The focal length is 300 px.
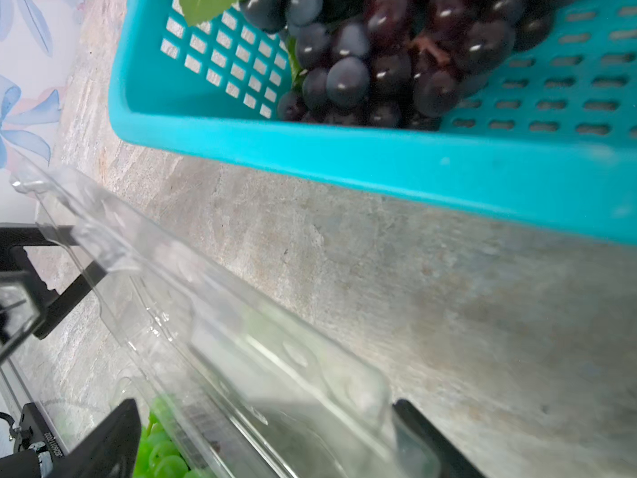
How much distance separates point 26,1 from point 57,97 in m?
0.131

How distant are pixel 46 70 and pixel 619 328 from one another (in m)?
0.739

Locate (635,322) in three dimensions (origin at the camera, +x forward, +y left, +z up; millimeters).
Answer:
(134, -120, -30)

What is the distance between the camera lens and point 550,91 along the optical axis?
151 millimetres

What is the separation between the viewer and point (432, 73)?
13.6cm

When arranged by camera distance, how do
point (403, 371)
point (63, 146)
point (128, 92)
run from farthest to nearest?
point (63, 146), point (403, 371), point (128, 92)

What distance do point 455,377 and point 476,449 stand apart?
29 mm

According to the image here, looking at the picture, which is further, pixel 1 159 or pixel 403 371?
pixel 1 159

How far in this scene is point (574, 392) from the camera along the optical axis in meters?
0.138

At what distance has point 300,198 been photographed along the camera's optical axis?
0.690ft

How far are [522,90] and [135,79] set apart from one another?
18.4 centimetres

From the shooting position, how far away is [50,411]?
350mm

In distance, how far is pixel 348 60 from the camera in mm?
136

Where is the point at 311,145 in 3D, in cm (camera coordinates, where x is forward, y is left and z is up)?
(8.9, 0.3, 2.5)

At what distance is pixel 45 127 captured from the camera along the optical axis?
0.487 meters

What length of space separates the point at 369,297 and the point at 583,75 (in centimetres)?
13.1

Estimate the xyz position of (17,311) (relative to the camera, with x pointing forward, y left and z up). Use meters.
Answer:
(0.086, 0.099, -0.022)

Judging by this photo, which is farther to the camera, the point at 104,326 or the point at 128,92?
the point at 104,326

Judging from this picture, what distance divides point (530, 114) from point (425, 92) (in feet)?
0.175

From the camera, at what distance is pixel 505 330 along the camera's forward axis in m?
0.151

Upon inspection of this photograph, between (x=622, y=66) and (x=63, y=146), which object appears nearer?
(x=622, y=66)

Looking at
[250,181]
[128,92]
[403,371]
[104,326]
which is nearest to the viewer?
[128,92]

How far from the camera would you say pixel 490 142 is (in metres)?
0.067
